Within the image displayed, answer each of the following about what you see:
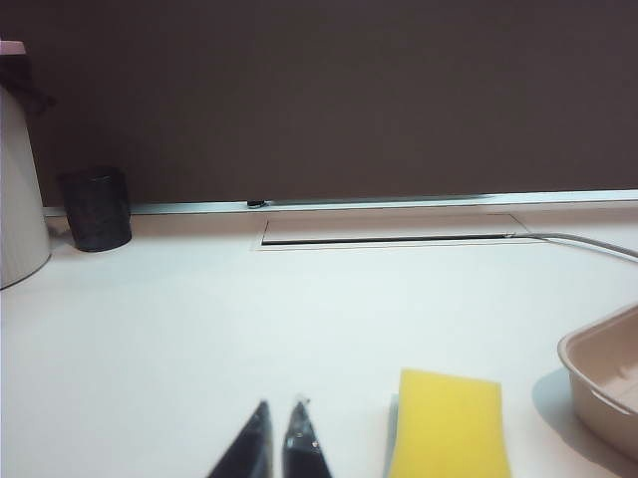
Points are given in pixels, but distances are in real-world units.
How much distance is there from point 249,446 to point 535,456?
0.922 ft

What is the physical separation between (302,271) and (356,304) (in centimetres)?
9.8

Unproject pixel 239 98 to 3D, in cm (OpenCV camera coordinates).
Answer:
(-12.5, -20.3, 64.8)

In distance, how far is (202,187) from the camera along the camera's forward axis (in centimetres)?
70.8

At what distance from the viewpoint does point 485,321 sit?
1.441 ft

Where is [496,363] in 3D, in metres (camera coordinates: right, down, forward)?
(0.142, 0.104, 0.381)

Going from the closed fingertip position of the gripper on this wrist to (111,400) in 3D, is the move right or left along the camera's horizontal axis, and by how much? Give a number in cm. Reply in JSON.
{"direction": "left", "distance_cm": 15.7}

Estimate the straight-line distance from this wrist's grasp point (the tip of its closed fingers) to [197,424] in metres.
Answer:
0.264

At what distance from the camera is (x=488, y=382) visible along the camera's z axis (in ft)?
1.035

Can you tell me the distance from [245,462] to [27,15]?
72.5 cm

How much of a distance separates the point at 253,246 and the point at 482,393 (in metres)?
0.379

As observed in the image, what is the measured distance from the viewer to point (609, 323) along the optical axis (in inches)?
13.88

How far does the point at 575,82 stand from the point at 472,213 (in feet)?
0.760

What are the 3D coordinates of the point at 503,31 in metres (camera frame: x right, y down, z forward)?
(0.239, -0.283, 0.616)

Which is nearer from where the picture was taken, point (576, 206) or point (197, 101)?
point (197, 101)

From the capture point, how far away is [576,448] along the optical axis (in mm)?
301

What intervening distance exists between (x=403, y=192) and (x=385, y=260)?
0.626ft

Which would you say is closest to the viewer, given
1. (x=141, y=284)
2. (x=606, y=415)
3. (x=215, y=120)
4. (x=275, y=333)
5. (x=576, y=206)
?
(x=606, y=415)

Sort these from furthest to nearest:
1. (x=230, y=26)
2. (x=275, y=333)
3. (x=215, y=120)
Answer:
(x=215, y=120), (x=230, y=26), (x=275, y=333)

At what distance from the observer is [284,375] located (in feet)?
1.221

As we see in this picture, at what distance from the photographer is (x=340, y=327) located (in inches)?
17.12

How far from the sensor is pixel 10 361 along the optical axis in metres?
0.396

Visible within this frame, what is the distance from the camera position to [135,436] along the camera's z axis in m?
0.317

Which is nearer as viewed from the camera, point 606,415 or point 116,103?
point 606,415

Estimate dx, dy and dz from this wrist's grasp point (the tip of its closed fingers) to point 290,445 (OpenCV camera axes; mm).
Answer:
(-16, 102, 215)

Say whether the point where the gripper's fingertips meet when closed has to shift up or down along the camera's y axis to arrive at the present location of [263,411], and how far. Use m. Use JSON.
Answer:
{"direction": "down", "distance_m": 0.089}

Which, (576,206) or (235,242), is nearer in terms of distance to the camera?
(235,242)
